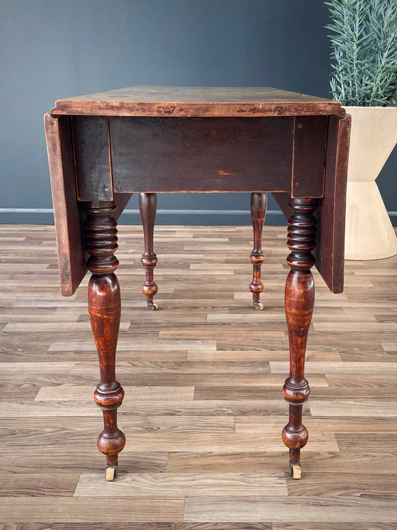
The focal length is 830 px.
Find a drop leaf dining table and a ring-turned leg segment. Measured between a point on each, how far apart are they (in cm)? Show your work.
Drop leaf dining table: pixel (198, 163), depth ≈ 152.5 cm
Ring-turned leg segment: pixel (298, 320), depth ≈ 163.0 cm
Gap across the image ≈ 35.6 cm
Depth gap = 163.0 - 152.5 = 10.5 cm
Total distance = √(gap across the image² + depth gap²) = √(35.6² + 10.5²) = 37.1 cm
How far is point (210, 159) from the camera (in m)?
1.523
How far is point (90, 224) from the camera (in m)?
1.577
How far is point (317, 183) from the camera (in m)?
1.545
